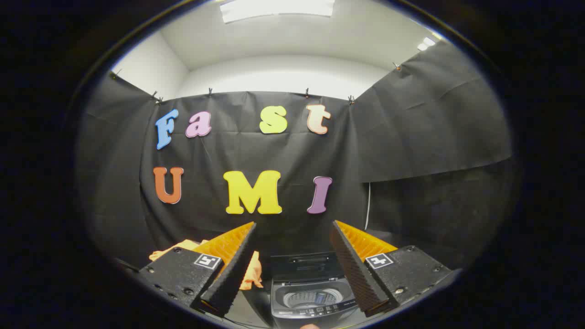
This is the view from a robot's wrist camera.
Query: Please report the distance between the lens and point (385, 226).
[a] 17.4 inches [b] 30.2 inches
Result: [b] 30.2 inches
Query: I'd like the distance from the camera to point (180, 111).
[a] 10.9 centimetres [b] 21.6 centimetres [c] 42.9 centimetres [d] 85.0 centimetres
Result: [d] 85.0 centimetres
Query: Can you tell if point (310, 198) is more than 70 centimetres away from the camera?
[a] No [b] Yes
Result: [b] Yes
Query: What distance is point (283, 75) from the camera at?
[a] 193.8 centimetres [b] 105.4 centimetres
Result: [b] 105.4 centimetres
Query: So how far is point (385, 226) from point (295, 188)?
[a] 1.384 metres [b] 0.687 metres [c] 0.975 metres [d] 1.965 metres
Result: [b] 0.687 metres
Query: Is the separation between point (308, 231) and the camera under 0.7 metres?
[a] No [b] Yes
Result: [a] No
